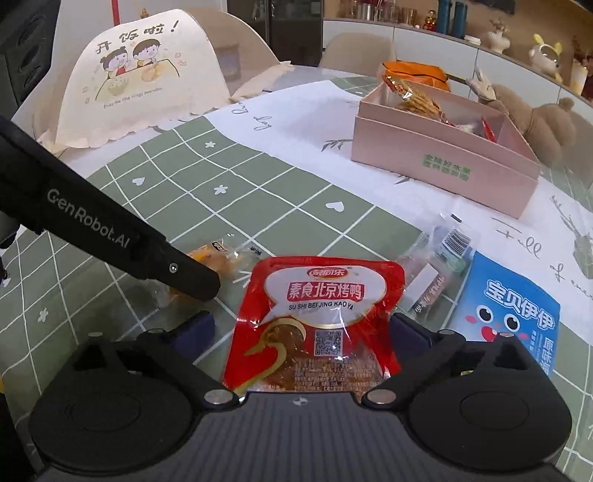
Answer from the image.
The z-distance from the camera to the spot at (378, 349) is 12 cm.
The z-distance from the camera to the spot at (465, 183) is 23 cm.
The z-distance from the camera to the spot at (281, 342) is 12 cm.
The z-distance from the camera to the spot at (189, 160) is 28 cm.
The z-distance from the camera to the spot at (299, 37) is 127 cm.
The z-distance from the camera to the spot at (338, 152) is 29 cm.
